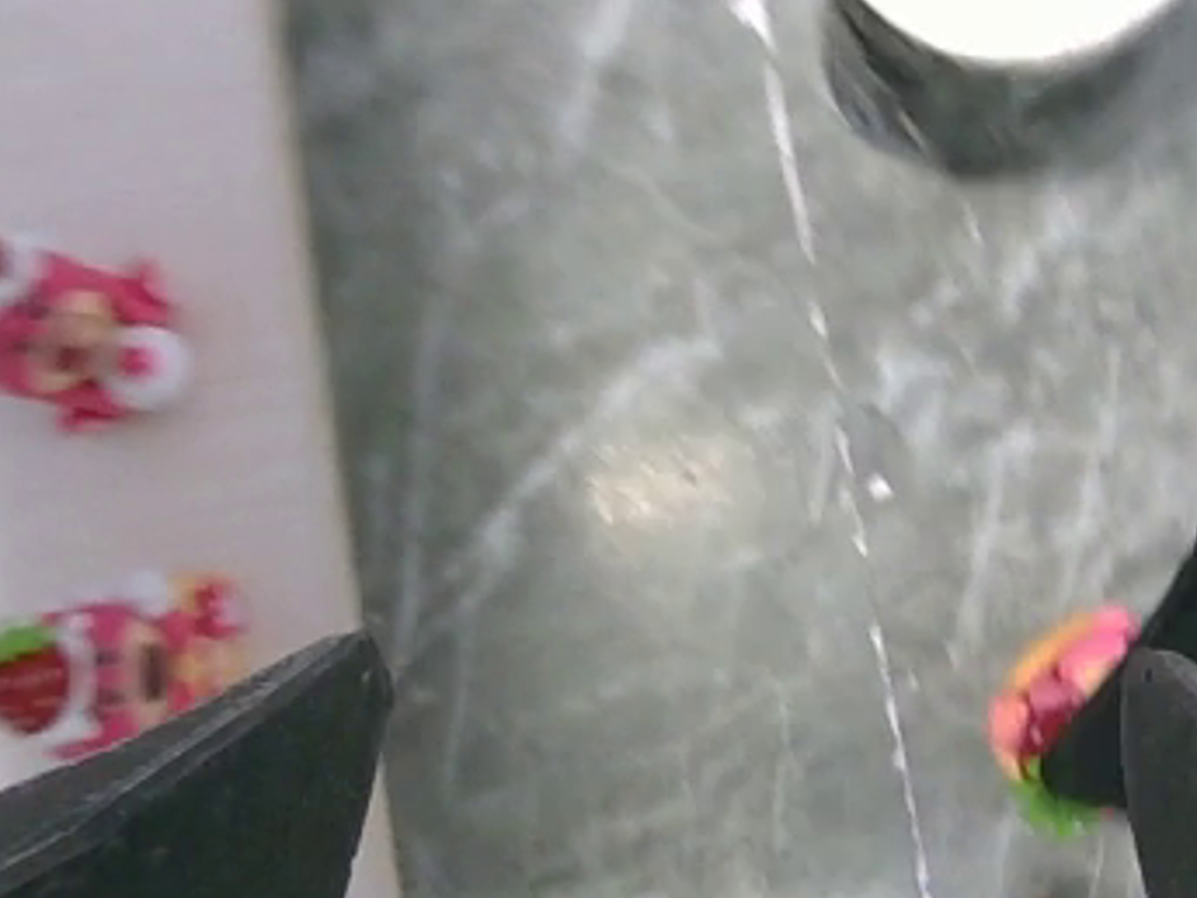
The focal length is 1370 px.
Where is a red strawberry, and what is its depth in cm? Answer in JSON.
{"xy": [22, 659], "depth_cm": 30.6}
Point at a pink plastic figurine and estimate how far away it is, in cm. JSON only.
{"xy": [78, 335], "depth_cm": 33.6}
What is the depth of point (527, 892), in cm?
42.8
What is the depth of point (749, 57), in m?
0.440
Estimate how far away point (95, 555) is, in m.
0.372
